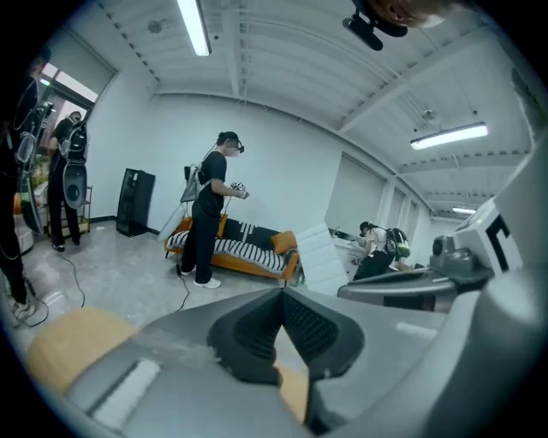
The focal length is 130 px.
The scene depth at the orange sofa at pixel x=244, y=247 is 1.67 metres.
Between the spot at x=315, y=140 and the person at pixel x=210, y=210, the distance is 2.07 metres.
The camera's distance to the person at pixel x=210, y=210 comes out to 1.08 metres.
The spot at x=315, y=140 lies at roughly 2.01 metres from the camera.
When the spot at x=199, y=177 and the spot at x=302, y=151 are compared by camera distance, the farther is the spot at x=302, y=151.
In camera coordinates, the spot at x=312, y=109 has a depth of 1.72 metres.
In the depth comparison of the spot at x=212, y=177 and the spot at x=334, y=178, the closer one is the spot at x=212, y=177.
